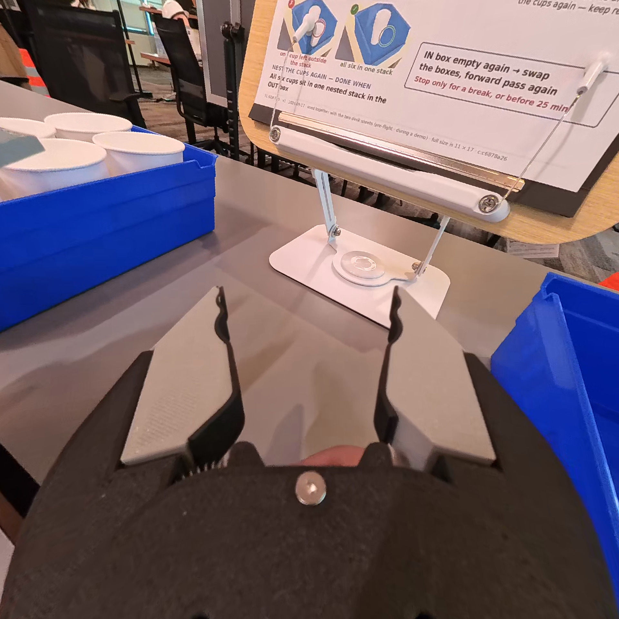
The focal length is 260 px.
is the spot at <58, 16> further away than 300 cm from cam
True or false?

false

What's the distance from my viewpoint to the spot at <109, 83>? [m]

about 1.481 m

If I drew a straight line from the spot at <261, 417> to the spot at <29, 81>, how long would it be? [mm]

about 3716 mm

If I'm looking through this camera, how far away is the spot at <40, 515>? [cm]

about 4.9 cm

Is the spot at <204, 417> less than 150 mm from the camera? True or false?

true

